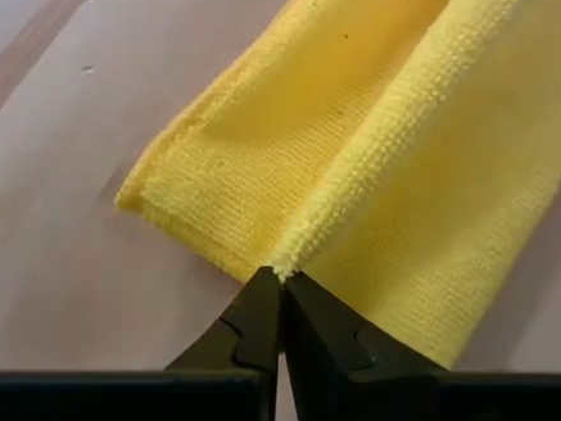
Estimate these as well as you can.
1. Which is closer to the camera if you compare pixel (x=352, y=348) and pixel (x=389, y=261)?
Pixel (x=352, y=348), I think.
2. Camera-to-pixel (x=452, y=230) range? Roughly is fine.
Roughly 13 centimetres from the viewpoint.
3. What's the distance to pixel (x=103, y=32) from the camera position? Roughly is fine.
I'd estimate 14 centimetres.
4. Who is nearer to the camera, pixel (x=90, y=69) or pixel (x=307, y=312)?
That's pixel (x=307, y=312).
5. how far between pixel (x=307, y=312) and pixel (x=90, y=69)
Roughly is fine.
~11 centimetres
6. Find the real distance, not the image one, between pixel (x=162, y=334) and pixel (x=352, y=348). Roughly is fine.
Around 8 centimetres.
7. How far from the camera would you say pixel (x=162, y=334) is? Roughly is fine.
The camera is 13 centimetres from pixel (x=162, y=334).
